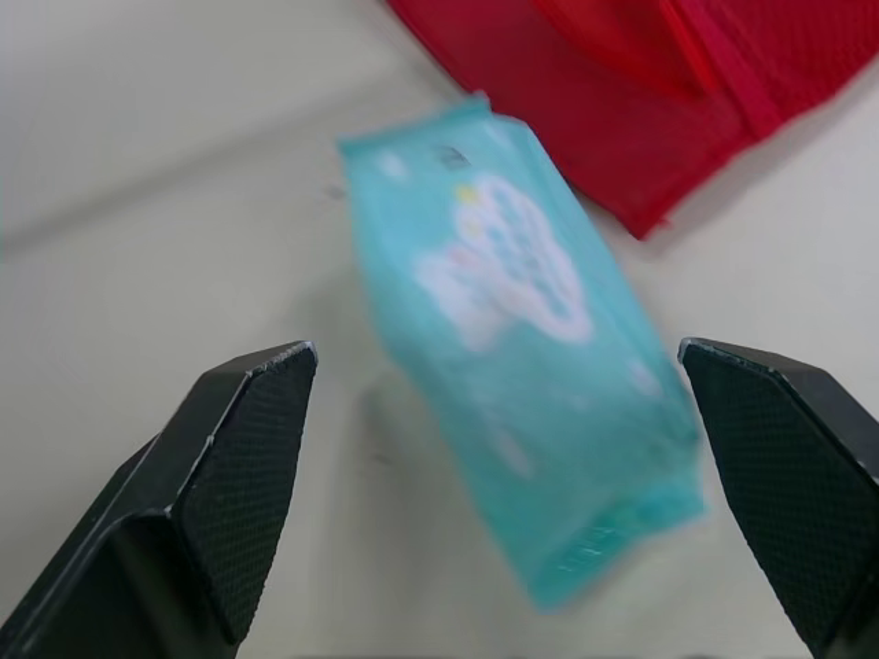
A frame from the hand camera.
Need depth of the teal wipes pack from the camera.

Approximately 9.6 centimetres

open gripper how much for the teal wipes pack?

Approximately 4.7 centimetres

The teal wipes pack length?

Approximately 9.7 centimetres

